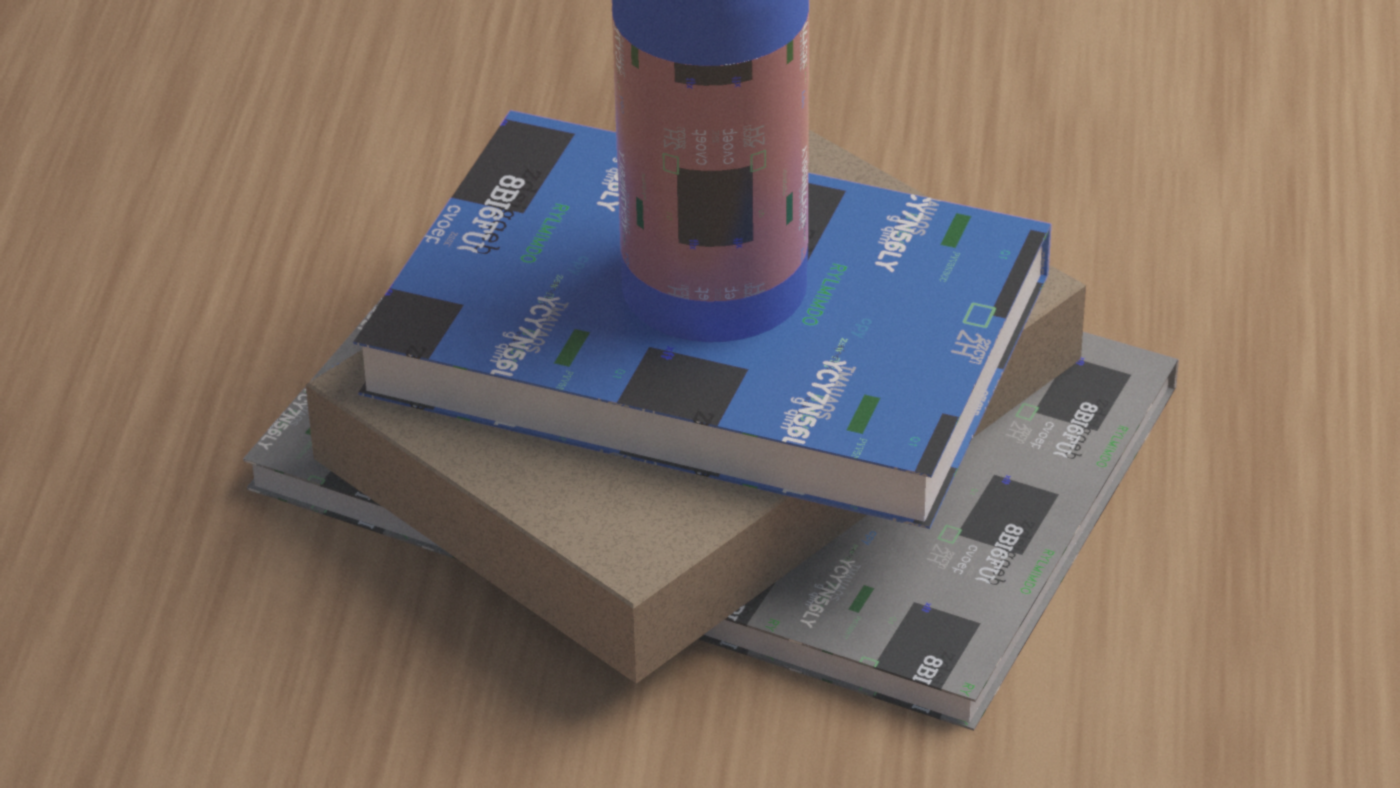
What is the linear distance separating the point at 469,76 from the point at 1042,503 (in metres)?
0.290

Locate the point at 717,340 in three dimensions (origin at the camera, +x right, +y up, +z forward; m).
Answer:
(0.005, 0.015, 1.024)

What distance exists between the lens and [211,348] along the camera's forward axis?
1123 mm

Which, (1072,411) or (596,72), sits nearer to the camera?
(1072,411)

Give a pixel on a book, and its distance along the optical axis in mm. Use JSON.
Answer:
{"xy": [730, 411], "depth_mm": 1002}

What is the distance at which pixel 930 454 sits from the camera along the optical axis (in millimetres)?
987

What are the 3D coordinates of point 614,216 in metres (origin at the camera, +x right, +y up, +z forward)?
(-0.025, 0.052, 1.069)

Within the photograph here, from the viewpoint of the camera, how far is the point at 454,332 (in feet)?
3.377

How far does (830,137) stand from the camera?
1.200m

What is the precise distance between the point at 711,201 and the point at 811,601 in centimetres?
11.7

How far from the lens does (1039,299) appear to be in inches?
42.05

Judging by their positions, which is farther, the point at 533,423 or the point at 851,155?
the point at 851,155

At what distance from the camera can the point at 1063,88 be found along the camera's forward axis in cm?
121.9

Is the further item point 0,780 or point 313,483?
point 313,483

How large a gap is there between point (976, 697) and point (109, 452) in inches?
10.95

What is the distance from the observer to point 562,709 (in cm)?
100.3

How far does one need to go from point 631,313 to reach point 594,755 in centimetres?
13.0

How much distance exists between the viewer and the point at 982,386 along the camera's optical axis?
1.030 m
